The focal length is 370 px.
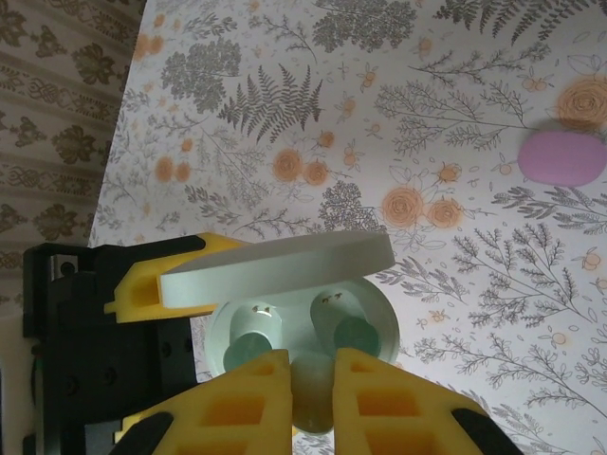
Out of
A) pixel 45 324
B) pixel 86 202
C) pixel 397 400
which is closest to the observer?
pixel 397 400

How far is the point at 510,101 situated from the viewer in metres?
0.33

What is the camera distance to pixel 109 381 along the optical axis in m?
0.14

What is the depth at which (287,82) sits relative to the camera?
0.45m

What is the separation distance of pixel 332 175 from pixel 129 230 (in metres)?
0.36

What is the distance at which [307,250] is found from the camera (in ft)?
0.25

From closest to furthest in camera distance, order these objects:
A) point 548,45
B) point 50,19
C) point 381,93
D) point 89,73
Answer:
point 548,45
point 381,93
point 50,19
point 89,73

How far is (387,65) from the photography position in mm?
389

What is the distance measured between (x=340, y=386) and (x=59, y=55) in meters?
0.72

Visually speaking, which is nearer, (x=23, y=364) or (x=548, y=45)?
(x=23, y=364)

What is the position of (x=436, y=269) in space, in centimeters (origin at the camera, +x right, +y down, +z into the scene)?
(12.4, 4.0, 35.2)

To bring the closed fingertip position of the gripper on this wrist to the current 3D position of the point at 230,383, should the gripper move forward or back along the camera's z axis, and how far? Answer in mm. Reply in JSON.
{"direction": "back", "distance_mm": 20}

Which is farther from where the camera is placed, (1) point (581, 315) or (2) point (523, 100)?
(2) point (523, 100)

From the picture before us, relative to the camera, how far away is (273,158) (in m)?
0.45

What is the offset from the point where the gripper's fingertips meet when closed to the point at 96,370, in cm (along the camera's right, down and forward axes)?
(-7.9, 1.7, 4.2)

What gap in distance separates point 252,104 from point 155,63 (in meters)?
0.22

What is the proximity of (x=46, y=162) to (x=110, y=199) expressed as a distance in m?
0.13

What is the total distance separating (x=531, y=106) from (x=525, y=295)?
16.5 cm

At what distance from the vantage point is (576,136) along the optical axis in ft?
0.94

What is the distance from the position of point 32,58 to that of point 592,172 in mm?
724

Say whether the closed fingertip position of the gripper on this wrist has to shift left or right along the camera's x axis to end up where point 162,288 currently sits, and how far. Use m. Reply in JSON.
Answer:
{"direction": "left", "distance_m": 0.035}

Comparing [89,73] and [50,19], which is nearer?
[50,19]

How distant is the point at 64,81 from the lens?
0.60 metres

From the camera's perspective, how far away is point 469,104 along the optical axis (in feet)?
1.14

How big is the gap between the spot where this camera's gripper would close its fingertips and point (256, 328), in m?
0.03

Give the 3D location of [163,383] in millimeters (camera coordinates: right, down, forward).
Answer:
(-60, 65, 154)

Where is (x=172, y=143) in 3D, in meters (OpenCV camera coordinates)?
(-0.198, -0.123, 0.544)
